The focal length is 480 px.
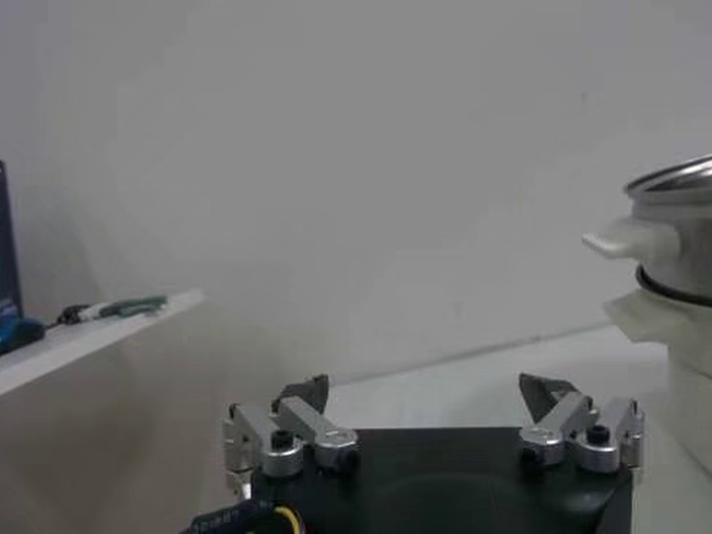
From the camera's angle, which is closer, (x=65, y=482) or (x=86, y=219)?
(x=86, y=219)

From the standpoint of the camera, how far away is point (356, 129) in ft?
2.27

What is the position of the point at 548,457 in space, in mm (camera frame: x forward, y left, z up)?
(144, -61, -60)

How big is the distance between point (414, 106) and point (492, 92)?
0.11 meters

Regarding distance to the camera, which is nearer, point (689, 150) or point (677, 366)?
point (677, 366)

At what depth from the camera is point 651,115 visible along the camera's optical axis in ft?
1.99

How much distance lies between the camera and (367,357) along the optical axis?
0.76m

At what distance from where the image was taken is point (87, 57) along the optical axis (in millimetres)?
755

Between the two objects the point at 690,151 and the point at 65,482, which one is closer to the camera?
the point at 690,151

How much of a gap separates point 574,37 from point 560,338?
1.371ft

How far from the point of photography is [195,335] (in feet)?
2.65

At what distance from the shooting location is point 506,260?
2.243 feet

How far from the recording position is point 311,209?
0.73 metres

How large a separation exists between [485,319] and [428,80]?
0.36 metres

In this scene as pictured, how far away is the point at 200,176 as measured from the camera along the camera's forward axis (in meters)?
0.75

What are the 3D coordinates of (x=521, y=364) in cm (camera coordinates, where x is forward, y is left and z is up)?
(63.0, -22.6, -13.3)

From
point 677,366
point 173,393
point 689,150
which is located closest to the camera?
point 677,366

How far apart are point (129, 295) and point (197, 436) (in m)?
0.26

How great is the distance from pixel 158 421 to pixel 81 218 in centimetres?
36.1

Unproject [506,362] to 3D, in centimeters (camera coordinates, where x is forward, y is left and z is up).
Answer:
(65.4, -21.4, -13.4)

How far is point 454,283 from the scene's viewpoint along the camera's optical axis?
706 mm

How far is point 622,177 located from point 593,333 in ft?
0.73

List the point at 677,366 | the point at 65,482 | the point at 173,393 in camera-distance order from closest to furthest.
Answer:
the point at 677,366
the point at 173,393
the point at 65,482
